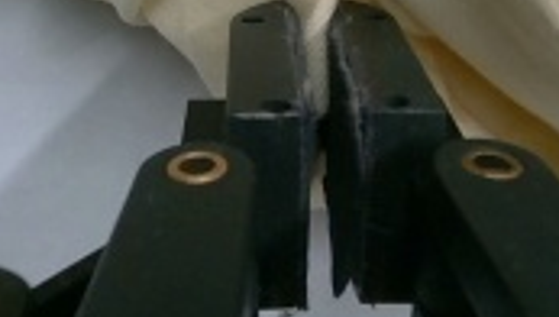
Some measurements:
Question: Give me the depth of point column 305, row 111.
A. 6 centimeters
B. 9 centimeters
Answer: B.

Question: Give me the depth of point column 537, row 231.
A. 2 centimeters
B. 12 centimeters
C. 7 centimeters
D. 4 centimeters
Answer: C.

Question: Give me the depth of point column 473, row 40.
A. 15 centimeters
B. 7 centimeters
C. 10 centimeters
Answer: C.

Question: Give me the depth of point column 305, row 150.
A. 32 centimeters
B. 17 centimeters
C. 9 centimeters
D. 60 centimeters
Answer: C.

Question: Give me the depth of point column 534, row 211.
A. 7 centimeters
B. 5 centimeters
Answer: A.

